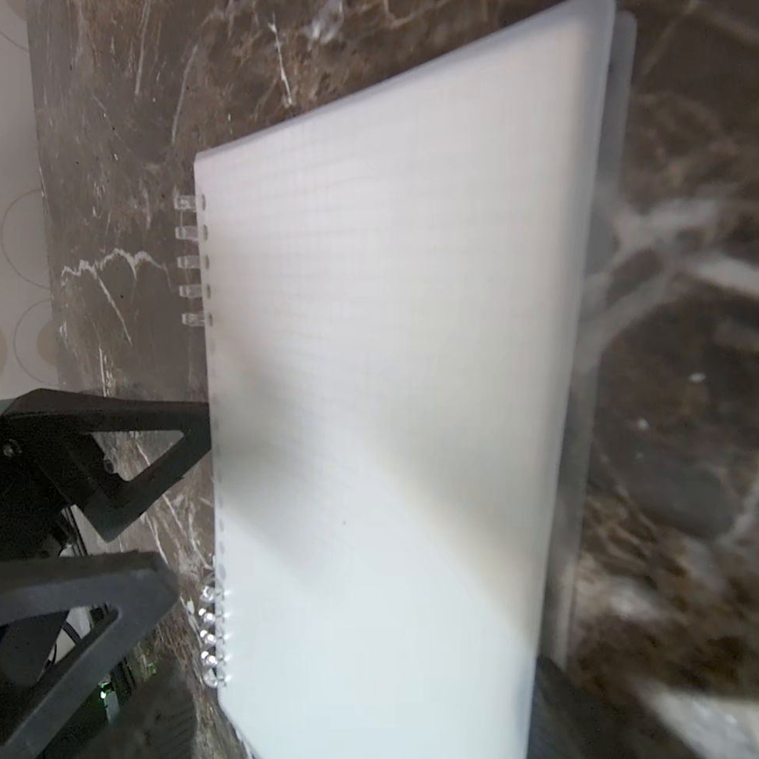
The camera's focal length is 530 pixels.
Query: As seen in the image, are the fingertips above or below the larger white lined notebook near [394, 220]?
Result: below
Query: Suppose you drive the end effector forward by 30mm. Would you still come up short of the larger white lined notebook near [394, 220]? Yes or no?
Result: yes
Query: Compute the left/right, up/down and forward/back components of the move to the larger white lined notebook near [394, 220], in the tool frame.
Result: 8mm right; 67mm up; 58mm forward
